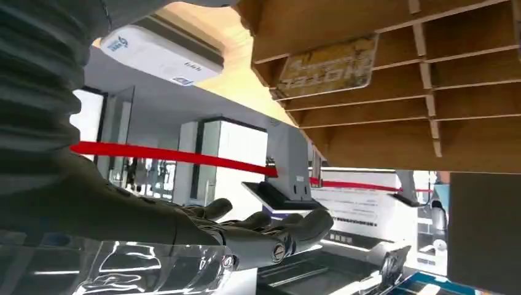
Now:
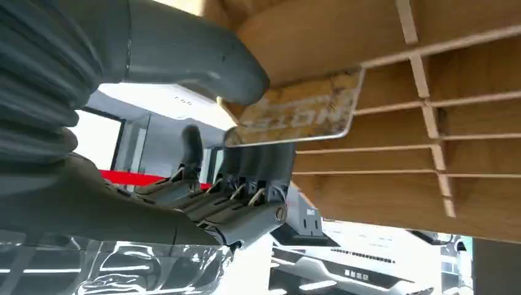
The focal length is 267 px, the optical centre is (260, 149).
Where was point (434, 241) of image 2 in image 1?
[413, 203]
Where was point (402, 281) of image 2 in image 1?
[383, 242]
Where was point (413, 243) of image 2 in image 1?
[394, 206]
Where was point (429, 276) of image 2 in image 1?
[407, 236]
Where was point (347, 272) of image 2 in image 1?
[332, 236]
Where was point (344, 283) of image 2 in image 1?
[329, 246]
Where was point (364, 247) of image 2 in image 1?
[348, 212]
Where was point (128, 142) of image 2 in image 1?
[112, 116]
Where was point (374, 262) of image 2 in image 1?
[357, 226]
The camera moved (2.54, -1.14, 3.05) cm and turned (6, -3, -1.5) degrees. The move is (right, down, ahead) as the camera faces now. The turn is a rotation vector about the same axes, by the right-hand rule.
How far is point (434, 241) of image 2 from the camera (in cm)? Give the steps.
Match in image 1: (413, 203)
Lens distortion: small
With the camera's turn undone = (413, 203) rotated by (-6, 3, 1.5) degrees = (435, 240)
Parallax in x = 435 - 434 = 1 px, too small to triangulate
Depth ≈ 290.1 cm
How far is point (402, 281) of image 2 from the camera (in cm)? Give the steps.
Match in image 1: (383, 242)
Lens distortion: small
With the camera's turn undone = (383, 242) rotated by (-6, 3, 1.5) degrees = (403, 281)
Parallax in x = 403 - 402 = 1 px, too small to triangulate
Depth ≈ 660.4 cm
